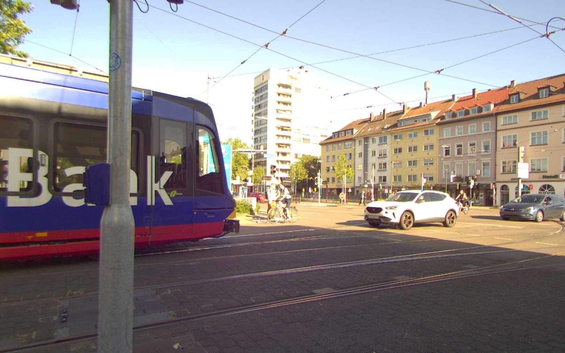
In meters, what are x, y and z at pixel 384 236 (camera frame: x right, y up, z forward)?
(3.02, -1.73, 10.30)

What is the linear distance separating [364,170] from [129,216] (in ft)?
249

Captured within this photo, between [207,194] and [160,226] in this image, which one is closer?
[160,226]

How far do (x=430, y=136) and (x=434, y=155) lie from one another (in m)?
3.66

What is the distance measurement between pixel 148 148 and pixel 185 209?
2769 mm

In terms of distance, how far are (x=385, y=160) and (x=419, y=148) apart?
847cm

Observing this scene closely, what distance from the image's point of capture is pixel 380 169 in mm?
75810

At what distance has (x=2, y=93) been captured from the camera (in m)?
5.30

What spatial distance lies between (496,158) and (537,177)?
6378mm

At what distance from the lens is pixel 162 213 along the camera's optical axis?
676 centimetres

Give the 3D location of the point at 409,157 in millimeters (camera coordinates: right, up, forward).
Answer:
(25273, 3538, 69905)

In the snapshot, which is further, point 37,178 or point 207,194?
point 207,194

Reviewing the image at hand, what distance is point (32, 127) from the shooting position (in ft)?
23.8

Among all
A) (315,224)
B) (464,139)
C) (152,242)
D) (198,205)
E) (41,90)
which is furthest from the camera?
(464,139)

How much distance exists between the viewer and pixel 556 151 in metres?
49.8

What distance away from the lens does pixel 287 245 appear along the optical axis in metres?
8.21

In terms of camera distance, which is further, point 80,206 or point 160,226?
point 160,226

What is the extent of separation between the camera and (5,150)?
5187mm

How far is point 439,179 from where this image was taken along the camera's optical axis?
211 ft

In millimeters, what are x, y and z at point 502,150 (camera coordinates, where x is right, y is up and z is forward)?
(34468, 3916, 55649)

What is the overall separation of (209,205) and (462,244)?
6.78 m

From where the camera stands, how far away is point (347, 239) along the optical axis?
374 inches

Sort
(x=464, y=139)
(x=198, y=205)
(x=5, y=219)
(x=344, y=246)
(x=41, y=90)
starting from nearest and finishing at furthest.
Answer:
(x=5, y=219) < (x=41, y=90) < (x=198, y=205) < (x=344, y=246) < (x=464, y=139)
